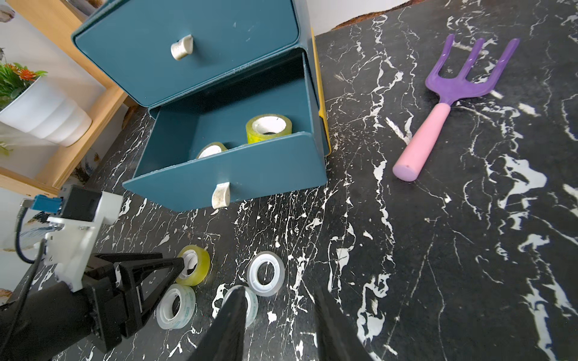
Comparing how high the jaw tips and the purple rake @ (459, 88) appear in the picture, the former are lower.
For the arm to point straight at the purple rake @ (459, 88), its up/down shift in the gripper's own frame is 7 cm up.
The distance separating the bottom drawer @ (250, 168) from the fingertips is 9 cm.
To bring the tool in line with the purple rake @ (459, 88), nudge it right.
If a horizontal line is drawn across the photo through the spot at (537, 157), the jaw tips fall below it.
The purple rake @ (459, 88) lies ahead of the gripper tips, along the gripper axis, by 22 cm.
